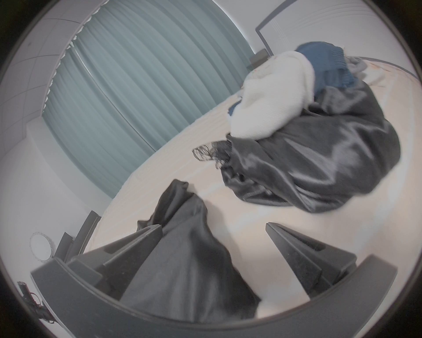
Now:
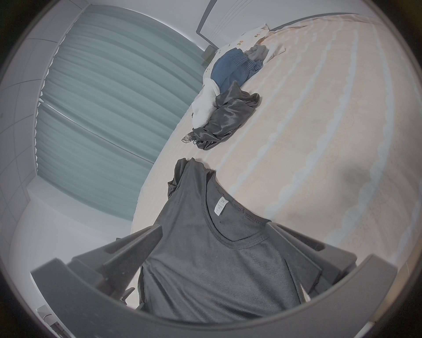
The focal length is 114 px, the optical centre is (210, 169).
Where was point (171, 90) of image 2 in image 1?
[204, 81]
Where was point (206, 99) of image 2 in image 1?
[287, 82]
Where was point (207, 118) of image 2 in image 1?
[277, 127]
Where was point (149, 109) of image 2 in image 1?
[172, 92]
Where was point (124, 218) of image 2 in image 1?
[106, 193]
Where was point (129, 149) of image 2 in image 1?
[136, 127]
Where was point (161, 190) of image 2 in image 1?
[138, 203]
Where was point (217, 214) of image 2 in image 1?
out of view
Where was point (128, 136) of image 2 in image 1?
[139, 112]
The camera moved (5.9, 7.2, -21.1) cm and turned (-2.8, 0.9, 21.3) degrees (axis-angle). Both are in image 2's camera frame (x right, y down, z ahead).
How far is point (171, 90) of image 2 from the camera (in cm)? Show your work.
Same point in image 1: (204, 81)
Lens distortion: too large to triangulate
Estimated depth ≈ 122.7 cm
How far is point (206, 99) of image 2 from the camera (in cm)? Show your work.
Same point in image 1: (287, 82)
Lens distortion: too large to triangulate
Estimated depth ≈ 30.6 cm
